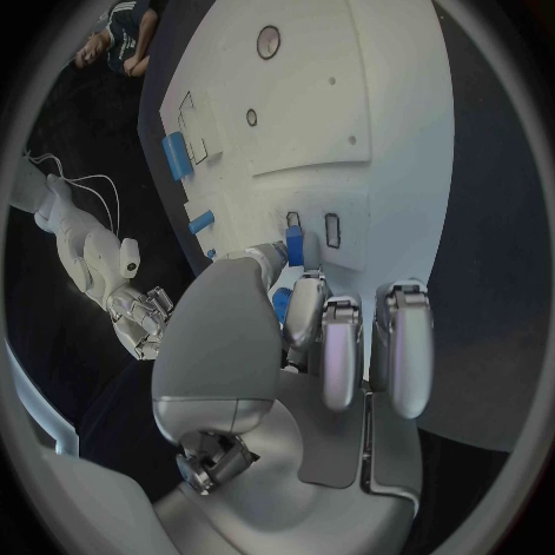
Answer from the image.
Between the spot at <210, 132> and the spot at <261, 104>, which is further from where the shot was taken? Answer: spot at <210, 132>
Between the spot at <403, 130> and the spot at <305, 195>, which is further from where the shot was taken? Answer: spot at <305, 195>
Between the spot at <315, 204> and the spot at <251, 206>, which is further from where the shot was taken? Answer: spot at <251, 206>
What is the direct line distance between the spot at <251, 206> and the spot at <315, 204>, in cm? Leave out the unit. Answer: 8
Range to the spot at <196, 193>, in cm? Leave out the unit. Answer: 23
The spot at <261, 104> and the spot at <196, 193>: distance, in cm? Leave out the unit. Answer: 18
